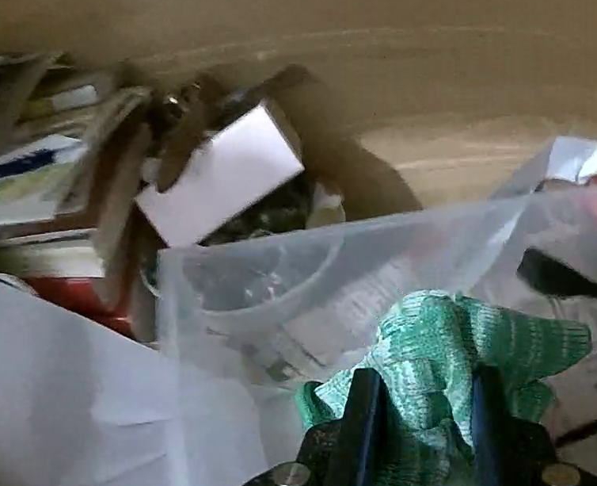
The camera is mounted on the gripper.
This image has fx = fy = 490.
When the spot at (x=389, y=415) and the spot at (x=266, y=419) are compared by distance to the camera, the closer is the spot at (x=389, y=415).
Along the camera's viewing axis, the spot at (x=28, y=224) is 16.6cm out.
The depth at the spot at (x=146, y=30) is 23.2cm.
Depth comparison of the spot at (x=588, y=82) and the spot at (x=463, y=434): the farther is the spot at (x=588, y=82).
As the crow flies, the spot at (x=266, y=419) to the spot at (x=389, y=415) is 10.8cm.
As the crow flies, the spot at (x=146, y=30) to the spot at (x=588, y=82) is 26.4cm.
Looking through the camera, the spot at (x=451, y=104) is about 26.8cm away.
